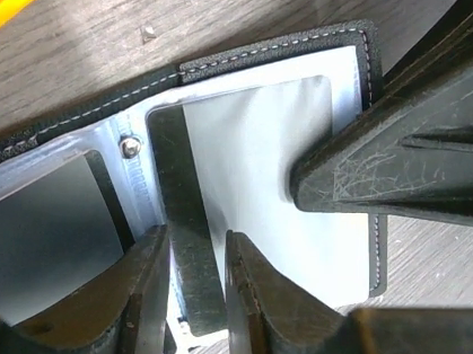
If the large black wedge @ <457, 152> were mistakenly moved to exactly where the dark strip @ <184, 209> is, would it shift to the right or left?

Left.

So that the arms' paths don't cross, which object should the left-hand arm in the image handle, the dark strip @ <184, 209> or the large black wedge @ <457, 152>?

The dark strip.

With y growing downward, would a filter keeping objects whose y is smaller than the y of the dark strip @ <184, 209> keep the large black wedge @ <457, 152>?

Yes.

